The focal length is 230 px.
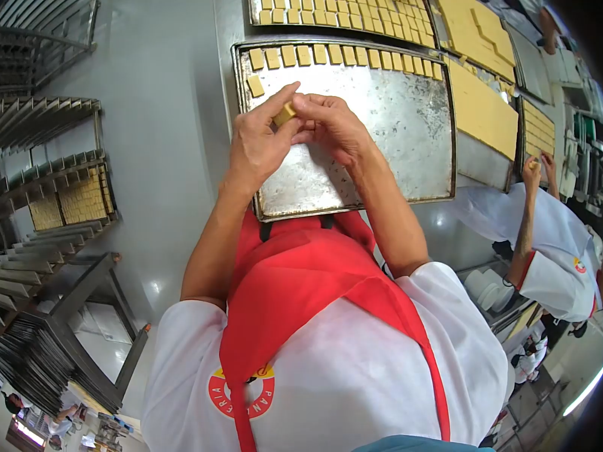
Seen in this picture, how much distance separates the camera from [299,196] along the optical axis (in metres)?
0.417

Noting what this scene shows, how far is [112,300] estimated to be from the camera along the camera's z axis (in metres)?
1.157

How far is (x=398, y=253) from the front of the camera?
1.206 ft

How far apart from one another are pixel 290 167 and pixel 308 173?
33mm

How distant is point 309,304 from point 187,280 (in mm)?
228

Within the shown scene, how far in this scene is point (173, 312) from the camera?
264 mm

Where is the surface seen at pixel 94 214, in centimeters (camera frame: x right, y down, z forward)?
(-114.5, -8.0, 91.4)

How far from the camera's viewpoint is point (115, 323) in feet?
3.812

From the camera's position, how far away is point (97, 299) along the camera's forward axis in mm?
1098

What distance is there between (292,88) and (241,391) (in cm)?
34.6

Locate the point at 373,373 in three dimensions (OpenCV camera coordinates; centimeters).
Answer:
(7.1, 13.4, 17.6)

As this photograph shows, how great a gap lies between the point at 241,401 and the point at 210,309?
154 millimetres

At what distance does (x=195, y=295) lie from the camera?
0.316 meters

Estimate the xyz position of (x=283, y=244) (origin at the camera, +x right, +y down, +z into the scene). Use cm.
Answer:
(-3.1, 3.3, 40.2)

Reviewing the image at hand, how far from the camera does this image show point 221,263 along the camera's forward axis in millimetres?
316

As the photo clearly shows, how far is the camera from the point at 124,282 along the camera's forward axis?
1321 mm
